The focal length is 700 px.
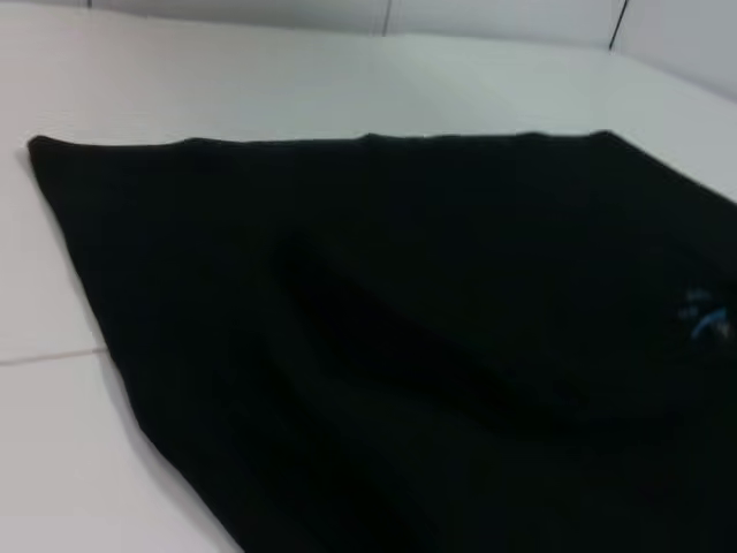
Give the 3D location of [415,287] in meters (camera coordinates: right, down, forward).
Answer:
(0.030, 0.003, 0.382)

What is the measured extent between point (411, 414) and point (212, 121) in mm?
331

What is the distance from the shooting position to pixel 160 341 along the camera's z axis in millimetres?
307

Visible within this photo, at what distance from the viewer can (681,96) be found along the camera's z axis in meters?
0.92

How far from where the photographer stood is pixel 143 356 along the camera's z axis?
0.30m

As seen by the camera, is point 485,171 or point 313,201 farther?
point 485,171

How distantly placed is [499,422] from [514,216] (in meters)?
0.22

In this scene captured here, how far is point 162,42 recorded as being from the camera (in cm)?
68.8

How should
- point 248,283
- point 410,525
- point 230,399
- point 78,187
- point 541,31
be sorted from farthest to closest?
point 541,31 > point 78,187 > point 248,283 > point 230,399 > point 410,525

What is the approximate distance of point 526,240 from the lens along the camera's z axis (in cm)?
45.9

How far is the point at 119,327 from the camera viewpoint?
0.31m

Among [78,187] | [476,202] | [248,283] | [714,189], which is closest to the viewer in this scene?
[248,283]

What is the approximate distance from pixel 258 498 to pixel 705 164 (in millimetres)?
607

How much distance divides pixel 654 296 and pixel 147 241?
296mm

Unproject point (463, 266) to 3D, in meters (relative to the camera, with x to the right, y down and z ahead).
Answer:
(0.060, -0.009, 0.412)

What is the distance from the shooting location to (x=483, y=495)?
0.26m

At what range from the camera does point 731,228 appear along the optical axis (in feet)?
1.78

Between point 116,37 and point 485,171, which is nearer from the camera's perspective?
point 485,171

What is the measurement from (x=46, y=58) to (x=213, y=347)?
15.88 inches

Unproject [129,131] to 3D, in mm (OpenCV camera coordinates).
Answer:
(-161, -104, 493)

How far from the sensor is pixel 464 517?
251 mm

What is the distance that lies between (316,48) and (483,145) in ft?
0.92

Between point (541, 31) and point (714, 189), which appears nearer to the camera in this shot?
point (714, 189)
